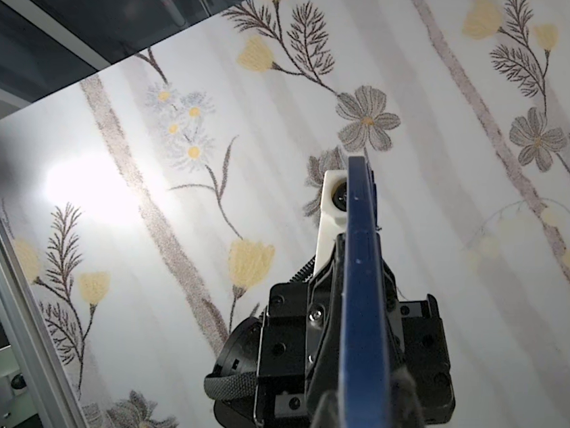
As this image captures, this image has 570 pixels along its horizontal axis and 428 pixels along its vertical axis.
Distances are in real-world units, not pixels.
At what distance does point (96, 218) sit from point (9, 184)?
0.14 meters

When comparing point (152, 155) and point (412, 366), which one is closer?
point (412, 366)

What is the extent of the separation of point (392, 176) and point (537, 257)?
272 mm

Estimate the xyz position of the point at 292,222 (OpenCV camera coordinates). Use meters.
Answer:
(0.018, 0.010, 0.747)

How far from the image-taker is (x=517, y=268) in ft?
2.34

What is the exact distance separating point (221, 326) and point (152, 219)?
7.43 inches

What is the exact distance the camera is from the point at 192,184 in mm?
762

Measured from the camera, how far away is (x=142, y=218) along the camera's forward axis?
0.77m

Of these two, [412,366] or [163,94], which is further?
[163,94]

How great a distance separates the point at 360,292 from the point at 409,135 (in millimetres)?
685

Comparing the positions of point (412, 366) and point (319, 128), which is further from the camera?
point (319, 128)

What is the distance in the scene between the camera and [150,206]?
0.77m

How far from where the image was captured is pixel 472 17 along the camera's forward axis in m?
0.72

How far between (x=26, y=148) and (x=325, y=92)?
18.57 inches

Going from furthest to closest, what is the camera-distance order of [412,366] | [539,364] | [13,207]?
1. [13,207]
2. [539,364]
3. [412,366]

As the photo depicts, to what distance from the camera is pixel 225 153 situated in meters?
0.76

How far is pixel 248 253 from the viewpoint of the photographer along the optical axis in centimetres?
75.1

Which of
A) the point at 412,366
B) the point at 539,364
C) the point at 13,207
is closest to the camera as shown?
the point at 412,366

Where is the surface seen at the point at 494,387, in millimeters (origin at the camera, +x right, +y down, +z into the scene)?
(334, 255, 712)

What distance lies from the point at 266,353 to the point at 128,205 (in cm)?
56.3

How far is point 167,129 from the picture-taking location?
76.9cm

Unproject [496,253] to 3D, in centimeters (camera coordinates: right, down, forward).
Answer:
(35.0, 6.0, 71.8)

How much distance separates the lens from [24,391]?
0.87 metres
